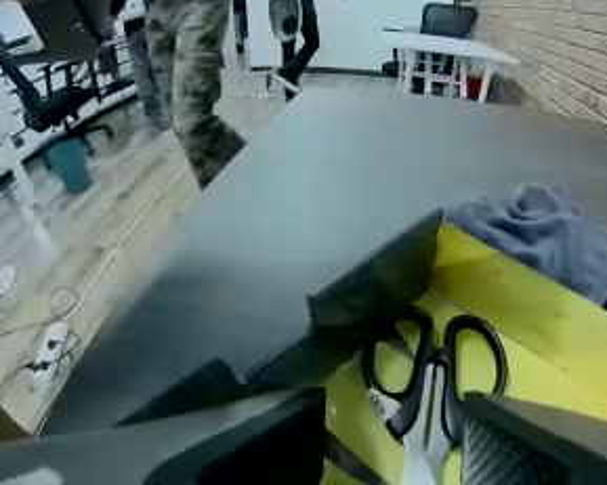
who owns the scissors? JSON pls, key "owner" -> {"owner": "can't tell from the photo"}
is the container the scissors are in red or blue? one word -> Yellow
Depth to point x=488, y=229, please. -> Roughly 0.171 metres.
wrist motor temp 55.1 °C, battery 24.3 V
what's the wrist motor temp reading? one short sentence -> The wrist motor temp is 55.1 °C.
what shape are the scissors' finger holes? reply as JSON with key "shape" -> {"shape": "oval"}
Length of the straight line joining point x=488, y=229 and point x=198, y=273? -> Roughly 0.182 metres.
